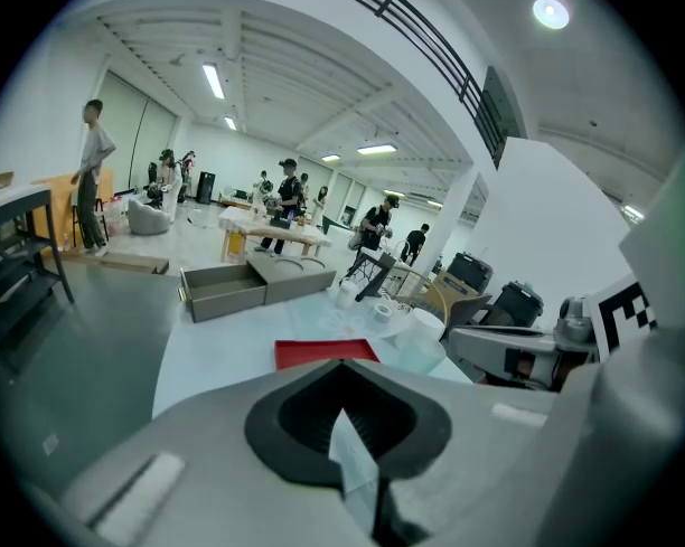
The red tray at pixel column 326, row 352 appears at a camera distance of 30.3 cm.
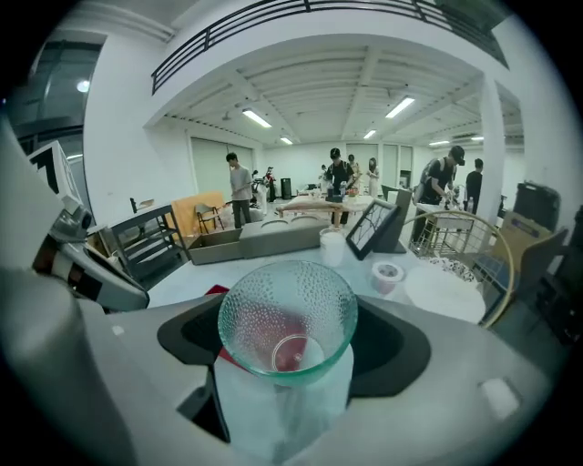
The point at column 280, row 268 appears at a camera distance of 9.3 cm.
